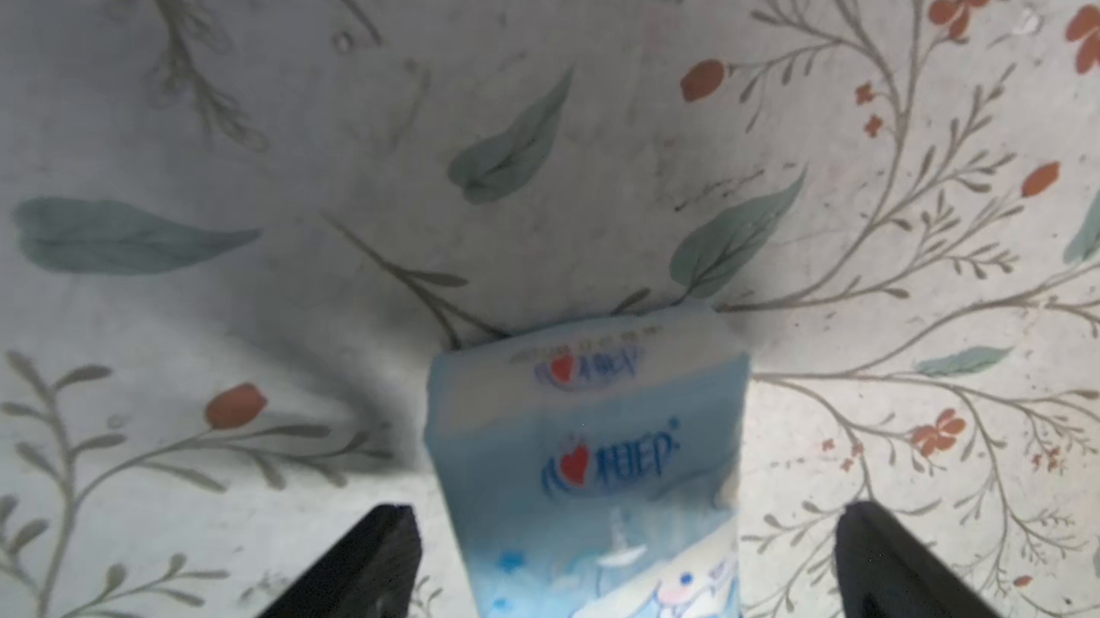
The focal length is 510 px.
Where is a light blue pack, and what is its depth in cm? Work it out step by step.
Location: (584, 495)
Endpoints: (455, 533), (739, 478)
Apparent size = √((739 − 455)² + (533 − 478)²) = 289 px
Physical size ≈ 4.6 cm
Distance = focal length × physical size ÷ apparent size = 510 × 4.6 ÷ 289 = 8.1 cm
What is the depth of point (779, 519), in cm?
13.6
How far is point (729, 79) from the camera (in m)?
0.089
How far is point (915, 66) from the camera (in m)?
0.095
